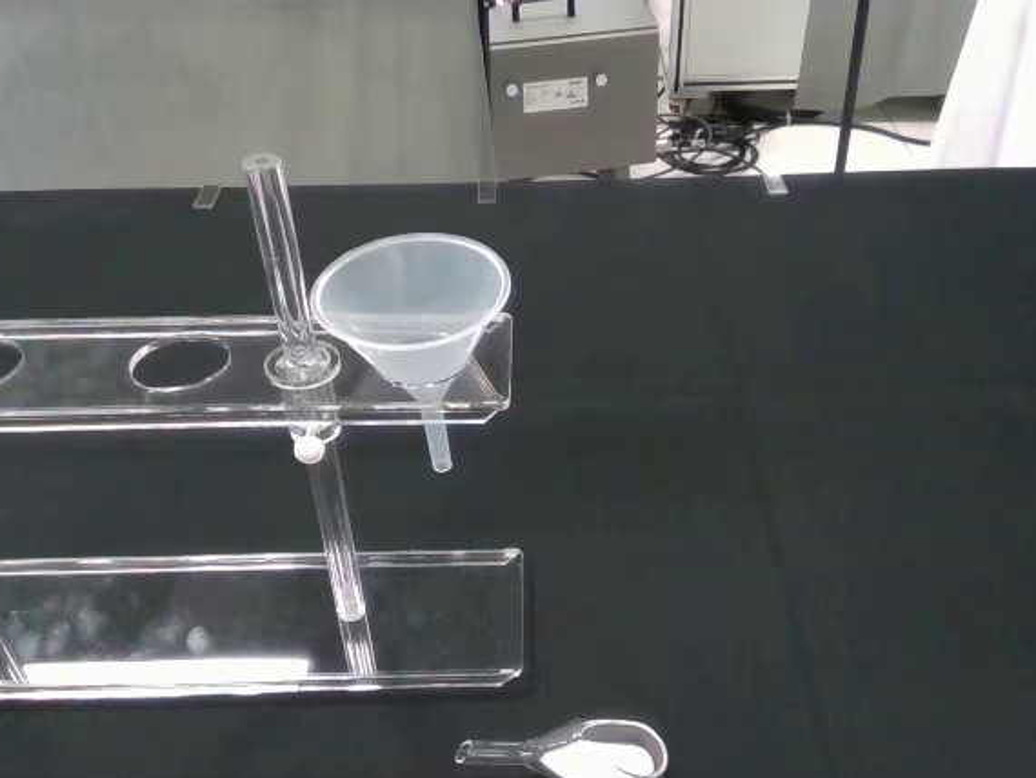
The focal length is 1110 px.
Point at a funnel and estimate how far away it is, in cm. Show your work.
Location: (413, 315)
Endpoints: (380, 373), (507, 271)
Apparent size = sqrt((507 - 380)^2 + (373 - 271)^2) = 163 px
Actual size: about 7.3 cm
Depth = focal length * actual size / apparent size = 1110 * 7.3 / 163 = 49.7 cm
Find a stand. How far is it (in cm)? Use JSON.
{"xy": [189, 364], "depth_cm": 54.2}
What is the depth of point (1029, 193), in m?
1.035
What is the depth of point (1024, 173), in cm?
106.4
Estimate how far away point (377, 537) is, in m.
0.694
